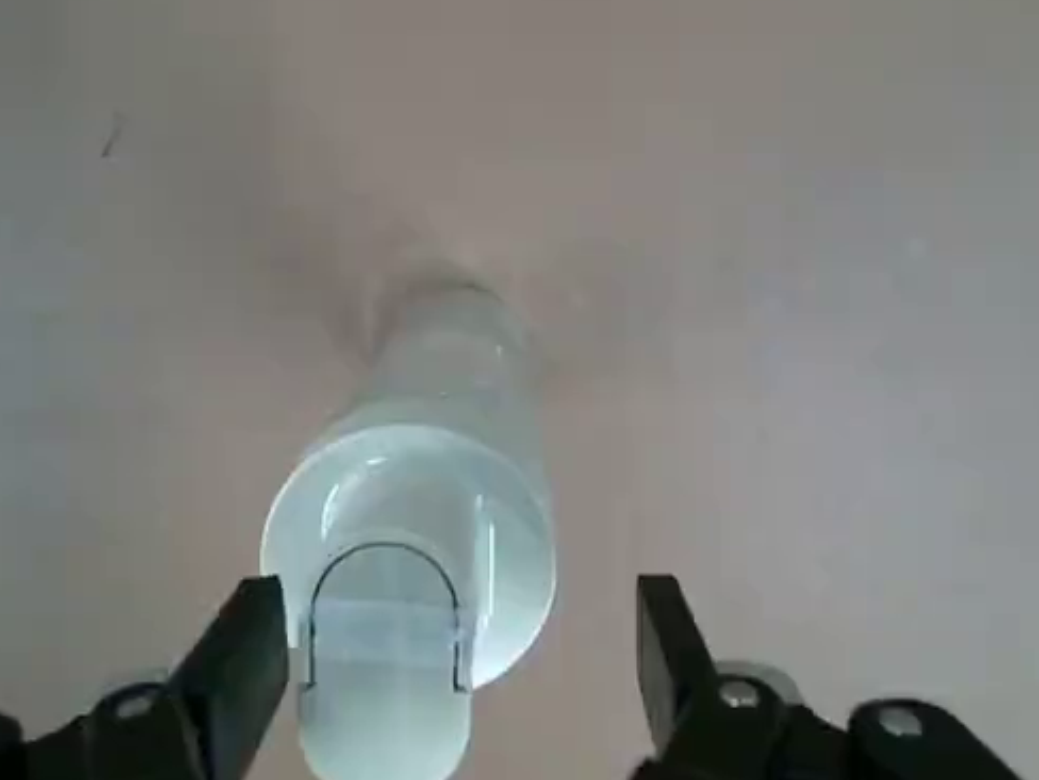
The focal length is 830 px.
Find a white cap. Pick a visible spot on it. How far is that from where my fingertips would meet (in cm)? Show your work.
Where the fingertips would meet: pixel (466, 599), depth ≈ 15.6 cm
White cap: pixel (384, 642), depth ≈ 13.5 cm
Forward = object depth − fingertip depth = 13.5 − 15.6 = -2.1 cm
Right of the fingertips ≈ -1.2 cm
Down from the fingertips ≈ 0.0 cm
Straight-line distance = √(forward² + right² + down²) = √((-2.1)² + (-1.2)² + 0.0²) = 2.4 cm
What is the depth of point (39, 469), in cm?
39.0
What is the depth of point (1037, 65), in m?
0.365
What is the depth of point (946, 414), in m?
0.390
